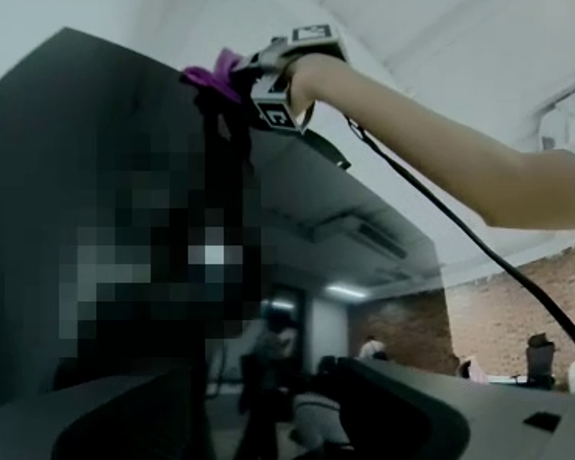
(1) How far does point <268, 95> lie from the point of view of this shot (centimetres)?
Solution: 25.7cm
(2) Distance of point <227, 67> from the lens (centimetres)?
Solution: 31.2cm
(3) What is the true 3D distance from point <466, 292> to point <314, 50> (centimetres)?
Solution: 555.1cm
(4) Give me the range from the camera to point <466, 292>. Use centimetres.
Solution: 414.6cm
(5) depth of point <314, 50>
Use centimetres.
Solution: 25.5cm
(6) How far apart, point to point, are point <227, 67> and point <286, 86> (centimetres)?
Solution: 12.6cm
